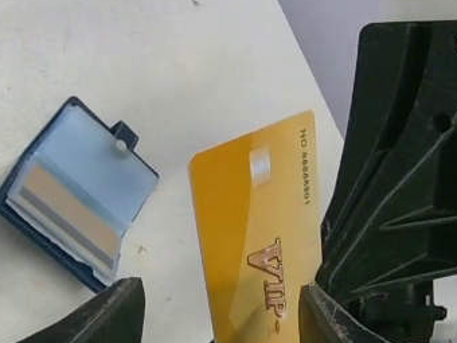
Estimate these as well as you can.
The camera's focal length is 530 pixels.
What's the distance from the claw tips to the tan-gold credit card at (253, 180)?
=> 3.3 centimetres.
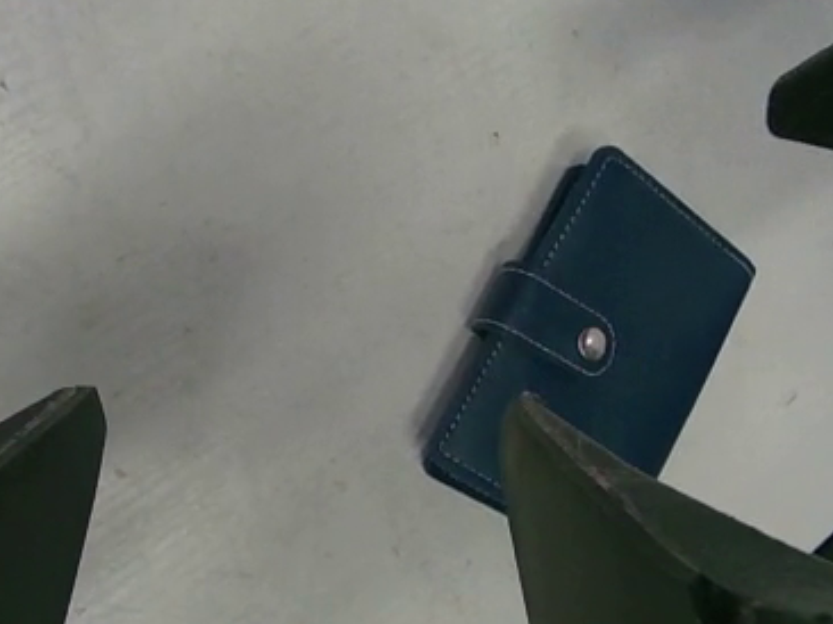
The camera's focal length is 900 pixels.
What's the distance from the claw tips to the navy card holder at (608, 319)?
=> 14.2 centimetres.
